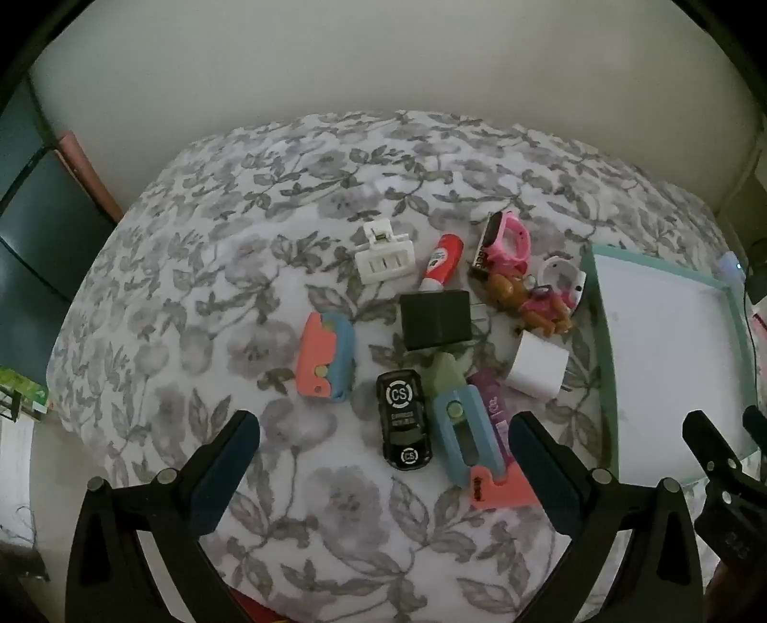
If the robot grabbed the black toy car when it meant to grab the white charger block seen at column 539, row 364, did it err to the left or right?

left

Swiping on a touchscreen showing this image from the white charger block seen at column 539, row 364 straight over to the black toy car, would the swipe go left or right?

left

